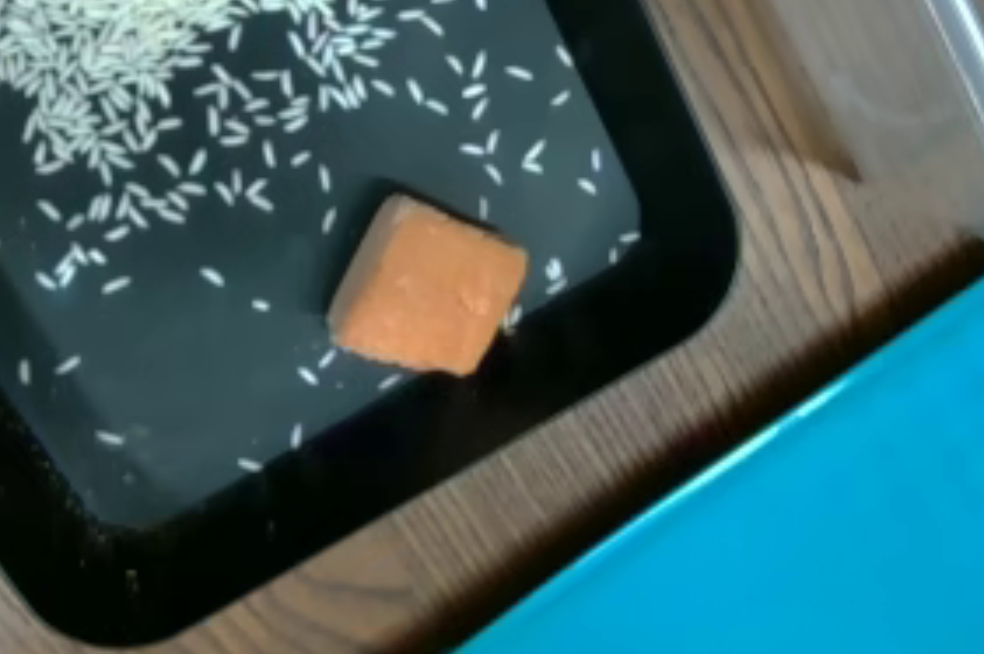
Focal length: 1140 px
If I pad the canvas so the black tray at (155, 473) ends up centred, which side needs the extra padding, right or left? Format: JSON
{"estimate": "left"}
With 12 o'clock as straight ahead, which is closer to the direction of the black tray at (155, 473) for a viewer at the camera looking where it looks: 3 o'clock or 9 o'clock? Format: JSON
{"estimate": "9 o'clock"}
